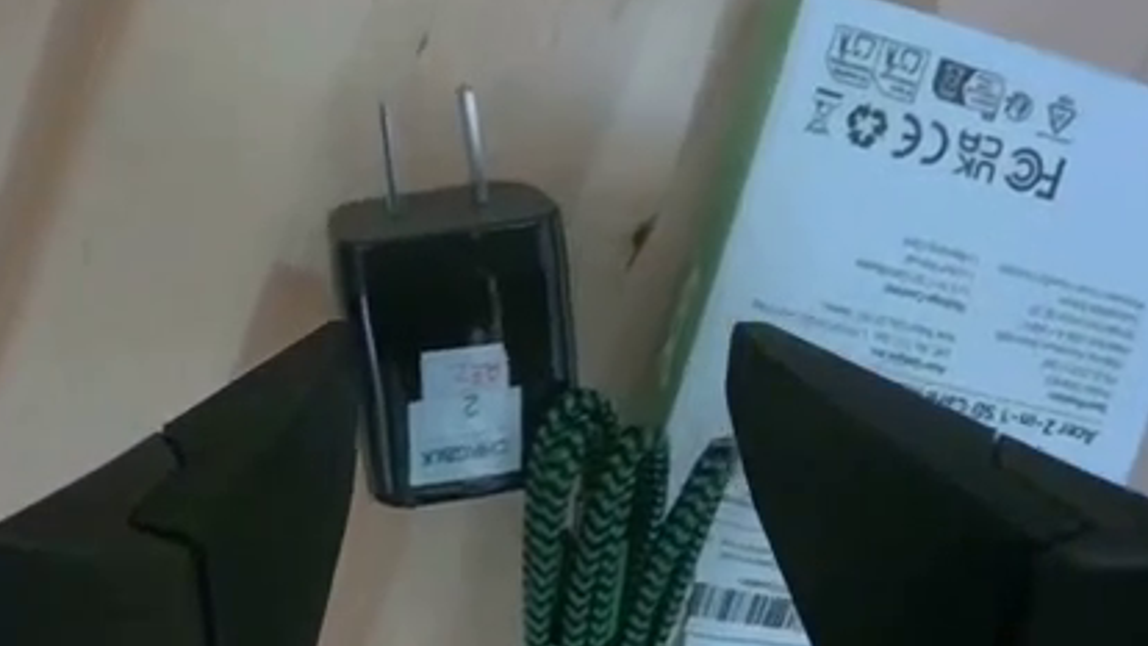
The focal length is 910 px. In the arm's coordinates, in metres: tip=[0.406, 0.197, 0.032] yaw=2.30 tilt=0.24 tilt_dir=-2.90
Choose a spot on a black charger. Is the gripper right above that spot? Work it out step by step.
Black charger: at (453, 339)
Spot straight below the gripper: (532, 323)
Offset right in the image ≈ -0.011 m
Offset up in the image ≈ -0.002 m
Image right, in the arm's axes = (cos(yaw), sin(yaw)) = (cos(2.30), sin(2.30)) = (-0.666, 0.746)
Image up, in the arm's axes = (-sin(yaw), cos(yaw)) = (-0.746, -0.666)
Move = offset right × image right + offset up × image up = -0.011 × (-0.666, 0.746) + (-0.002) × (-0.746, -0.666) = (0.009, -0.007) m
Target = tip + move = (0.406, 0.197) + (0.009, -0.007) = (0.415, 0.190) m
Length of the move = √(0.009² + (-0.007)²) = 0.011 m
Lined up (within 0.02 m)? 0.011 < 0.02, so yes
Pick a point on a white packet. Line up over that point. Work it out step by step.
White packet: at (949, 295)
Spot straight below the gripper: (532, 323)
Offset right in the image ≈ 0.072 m
Offset up in the image ≈ -0.002 m
Image right, in the arm's axes = (cos(yaw), sin(yaw)) = (cos(2.30), sin(2.30)) = (-0.666, 0.746)
Image up, in the arm's axes = (-sin(yaw), cos(yaw)) = (-0.746, -0.666)
Move = offset right × image right + offset up × image up = 0.072 × (-0.666, 0.746) + (-0.002) × (-0.746, -0.666) = (-0.046, 0.055) m
Target = tip + move = (0.406, 0.197) + (-0.046, 0.055) = (0.360, 0.252) m
Length of the move = √((-0.046)² + 0.055²) = 0.072 m
Lined up already (within 0.02 m)? 0.072 ≥ 0.02, so no
